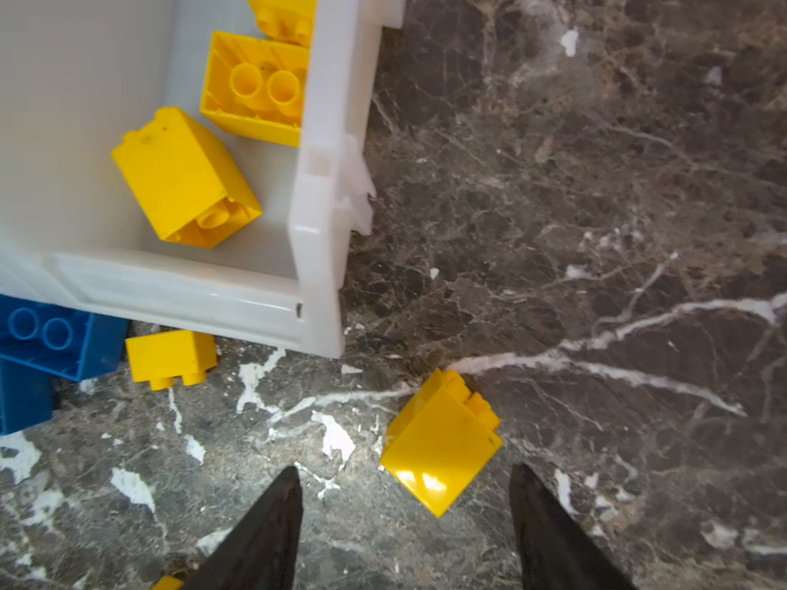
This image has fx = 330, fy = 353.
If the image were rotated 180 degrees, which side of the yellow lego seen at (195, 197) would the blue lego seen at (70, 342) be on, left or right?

right

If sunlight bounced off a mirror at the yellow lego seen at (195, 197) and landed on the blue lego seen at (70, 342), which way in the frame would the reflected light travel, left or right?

left

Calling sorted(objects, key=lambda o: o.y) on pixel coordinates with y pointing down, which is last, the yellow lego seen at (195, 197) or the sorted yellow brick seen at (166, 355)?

the sorted yellow brick

